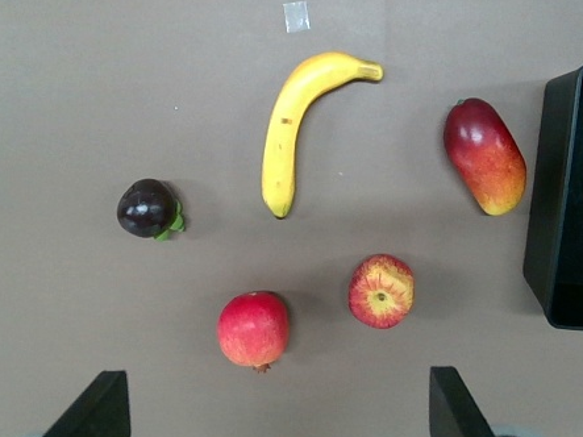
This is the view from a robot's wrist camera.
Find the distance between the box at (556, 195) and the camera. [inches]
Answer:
17.9 in
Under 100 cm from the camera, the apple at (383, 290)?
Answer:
yep
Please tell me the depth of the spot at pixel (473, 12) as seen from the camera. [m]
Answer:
0.497 m
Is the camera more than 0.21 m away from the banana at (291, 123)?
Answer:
yep
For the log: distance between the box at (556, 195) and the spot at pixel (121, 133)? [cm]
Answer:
45.1 cm
